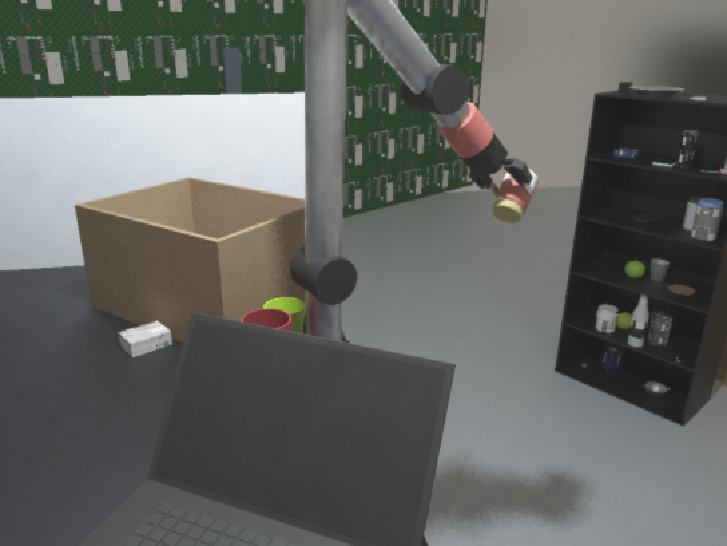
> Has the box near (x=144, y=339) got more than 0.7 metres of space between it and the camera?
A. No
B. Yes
B
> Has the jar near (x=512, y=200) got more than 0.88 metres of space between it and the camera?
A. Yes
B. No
A
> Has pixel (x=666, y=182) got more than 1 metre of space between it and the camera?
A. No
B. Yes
B
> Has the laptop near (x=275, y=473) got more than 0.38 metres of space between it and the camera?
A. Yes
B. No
A
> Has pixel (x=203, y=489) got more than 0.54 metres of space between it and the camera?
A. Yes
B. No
A
